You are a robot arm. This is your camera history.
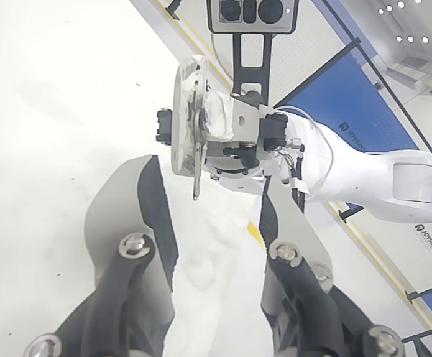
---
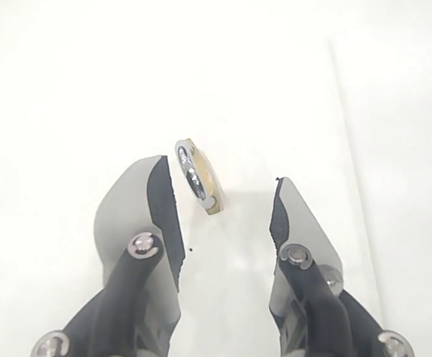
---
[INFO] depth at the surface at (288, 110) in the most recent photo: 0.20 m
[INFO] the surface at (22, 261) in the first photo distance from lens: 0.23 m
